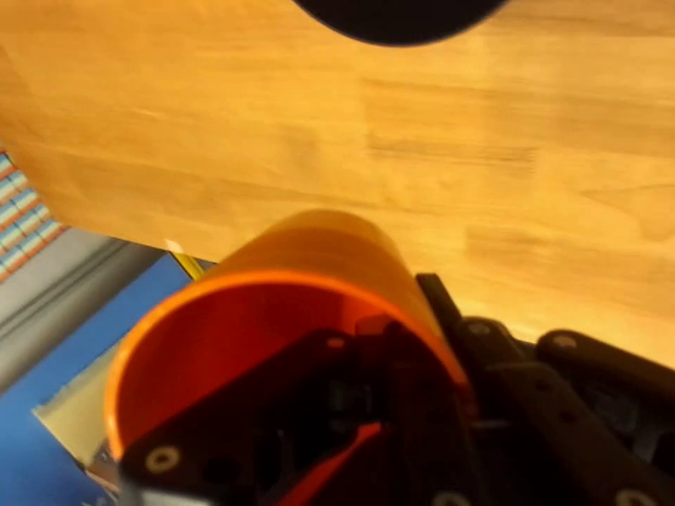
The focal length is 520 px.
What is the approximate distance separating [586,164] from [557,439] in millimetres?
328

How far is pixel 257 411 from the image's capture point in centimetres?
9.6

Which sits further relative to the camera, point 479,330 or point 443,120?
point 443,120

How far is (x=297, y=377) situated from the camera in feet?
0.349

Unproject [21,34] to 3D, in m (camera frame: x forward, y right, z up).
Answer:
(0.544, -0.338, 0.234)

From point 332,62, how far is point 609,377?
342 millimetres

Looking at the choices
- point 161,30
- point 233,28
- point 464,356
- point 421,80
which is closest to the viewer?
point 464,356

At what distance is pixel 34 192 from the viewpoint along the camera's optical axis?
2.638 feet

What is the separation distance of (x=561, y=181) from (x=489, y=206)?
6.1cm

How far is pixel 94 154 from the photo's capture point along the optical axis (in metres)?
0.645

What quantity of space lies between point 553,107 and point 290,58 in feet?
0.663

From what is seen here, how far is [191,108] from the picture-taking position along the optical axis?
20.00 inches

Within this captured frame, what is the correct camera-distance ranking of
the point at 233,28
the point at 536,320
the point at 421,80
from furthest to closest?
the point at 536,320
the point at 233,28
the point at 421,80

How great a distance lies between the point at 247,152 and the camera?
515 mm

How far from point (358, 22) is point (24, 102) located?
1.670 feet

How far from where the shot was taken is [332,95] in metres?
0.421

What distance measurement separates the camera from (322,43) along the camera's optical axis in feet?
1.286

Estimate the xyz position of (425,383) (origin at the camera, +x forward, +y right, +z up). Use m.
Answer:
(0.099, 0.017, -0.025)

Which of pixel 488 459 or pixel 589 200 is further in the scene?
pixel 589 200

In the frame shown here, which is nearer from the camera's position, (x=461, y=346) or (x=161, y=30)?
(x=461, y=346)

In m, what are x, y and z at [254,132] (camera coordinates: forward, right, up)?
(0.490, -0.079, 0.115)

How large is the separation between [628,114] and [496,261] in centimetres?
17.2

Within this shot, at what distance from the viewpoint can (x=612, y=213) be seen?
0.384m
